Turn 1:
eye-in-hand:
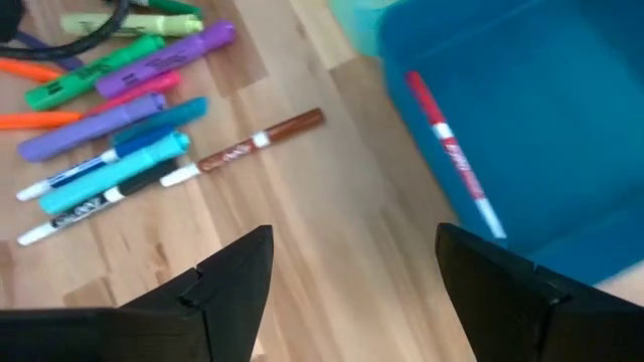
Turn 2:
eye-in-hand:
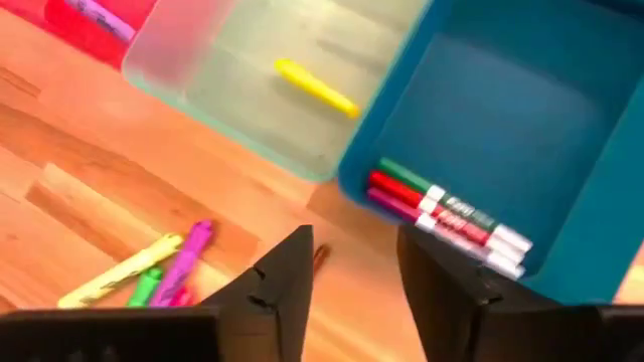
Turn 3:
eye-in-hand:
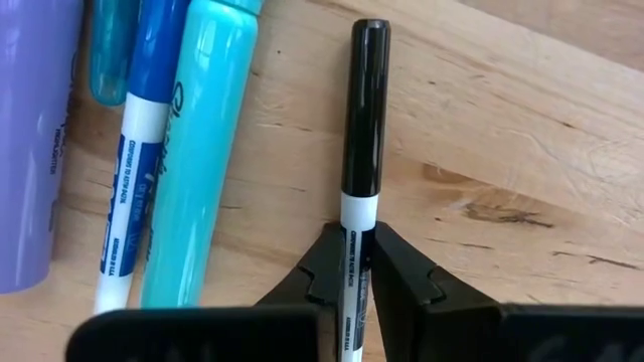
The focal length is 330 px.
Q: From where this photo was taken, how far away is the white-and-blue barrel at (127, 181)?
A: 0.08 meters
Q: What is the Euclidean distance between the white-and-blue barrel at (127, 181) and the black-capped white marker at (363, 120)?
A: 0.06 meters
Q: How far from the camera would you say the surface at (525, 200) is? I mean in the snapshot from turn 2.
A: 0.26 meters
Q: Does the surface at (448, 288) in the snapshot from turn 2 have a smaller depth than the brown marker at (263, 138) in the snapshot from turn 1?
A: yes
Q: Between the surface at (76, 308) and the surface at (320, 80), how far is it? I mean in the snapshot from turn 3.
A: 0.10 meters
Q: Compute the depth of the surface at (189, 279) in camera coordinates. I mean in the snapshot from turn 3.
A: 0.08 meters
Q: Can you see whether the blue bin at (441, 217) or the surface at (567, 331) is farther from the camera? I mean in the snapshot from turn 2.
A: the blue bin at (441, 217)
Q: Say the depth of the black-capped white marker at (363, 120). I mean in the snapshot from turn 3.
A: 0.07 meters
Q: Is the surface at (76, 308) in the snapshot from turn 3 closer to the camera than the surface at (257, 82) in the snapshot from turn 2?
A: yes
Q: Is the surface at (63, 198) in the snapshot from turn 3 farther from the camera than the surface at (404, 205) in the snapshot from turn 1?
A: no
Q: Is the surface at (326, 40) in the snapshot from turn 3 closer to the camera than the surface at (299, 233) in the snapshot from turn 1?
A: yes
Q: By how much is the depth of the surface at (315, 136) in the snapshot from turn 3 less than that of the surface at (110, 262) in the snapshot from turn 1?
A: 0.17 meters
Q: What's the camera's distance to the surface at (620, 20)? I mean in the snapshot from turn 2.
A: 0.27 meters
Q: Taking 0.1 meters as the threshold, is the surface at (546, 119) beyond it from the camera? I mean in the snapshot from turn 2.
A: yes
